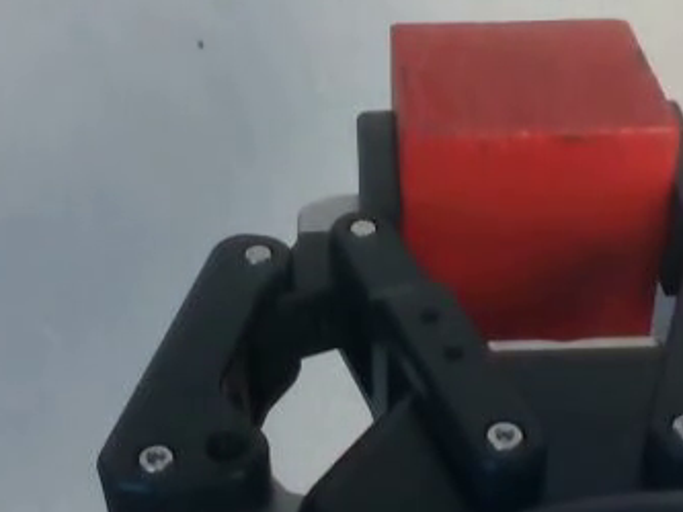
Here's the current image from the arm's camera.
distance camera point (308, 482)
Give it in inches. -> roughly 20.1 in
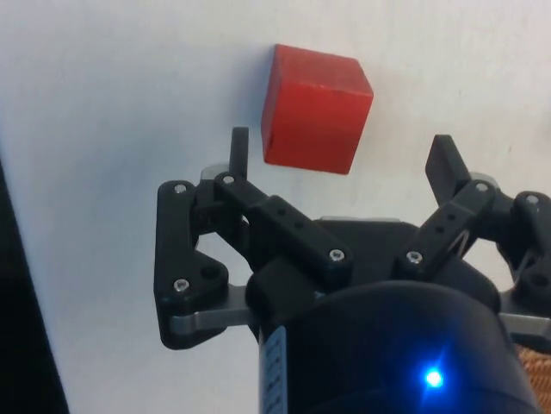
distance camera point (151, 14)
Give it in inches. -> roughly 11.3 in
